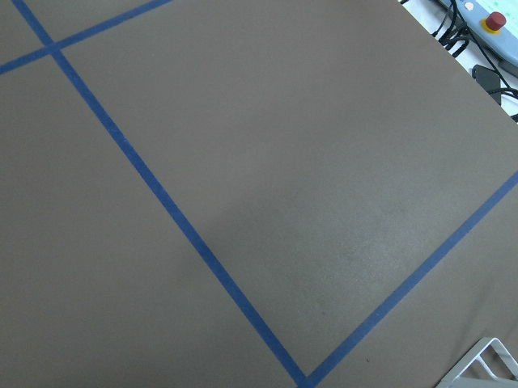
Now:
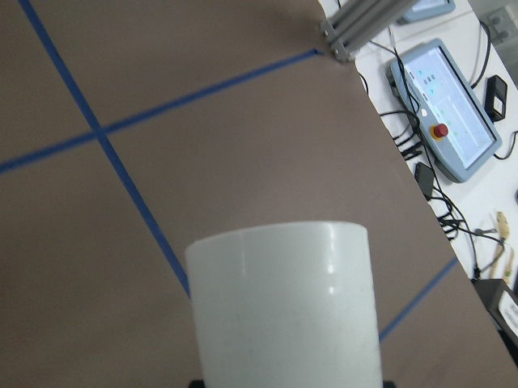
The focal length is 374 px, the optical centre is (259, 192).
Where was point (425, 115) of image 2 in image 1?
[471, 8]
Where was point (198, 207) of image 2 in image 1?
[170, 112]
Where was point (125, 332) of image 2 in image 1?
[88, 246]
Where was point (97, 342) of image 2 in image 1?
[56, 257]
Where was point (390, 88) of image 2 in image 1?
out of view
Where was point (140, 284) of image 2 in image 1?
[104, 194]
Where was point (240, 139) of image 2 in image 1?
[216, 39]
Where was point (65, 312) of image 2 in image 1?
[19, 226]
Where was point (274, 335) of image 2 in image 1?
out of view
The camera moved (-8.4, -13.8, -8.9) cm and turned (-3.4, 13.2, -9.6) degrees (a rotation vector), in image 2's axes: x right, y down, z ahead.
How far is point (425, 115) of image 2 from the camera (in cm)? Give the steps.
Match in image 1: (471, 8)
Lens distortion: small
Without the rotation = (471, 8) rotated by (3.4, -13.2, 9.6) degrees = (399, 29)
Parallax in y = 29 - 115 = -86 px
Pixels from centre = 29 - 192 = -163 px
Depth = (focal length · move down - pixels from centre · move ahead) / parallax = (374 · (-13.8) - (-163) · (-8.9)) / (-86) = (-5161.2 - 1450.7) / (-86) = -6611.9 / (-86) = 76.9 cm
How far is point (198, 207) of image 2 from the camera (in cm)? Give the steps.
Match in image 1: (170, 112)
Lens distortion: small
Without the rotation = (170, 112) rotated by (3.4, -13.2, 9.6) degrees = (89, 58)
Parallax in y = 58 - 207 = -149 px
Pixels from centre = 58 - 192 = -134 px
Depth = (focal length · move down - pixels from centre · move ahead) / parallax = (374 · (-13.8) - (-134) · (-8.9)) / (-149) = (-5161.2 - 1192.6) / (-149) = -6353.8 / (-149) = 42.6 cm
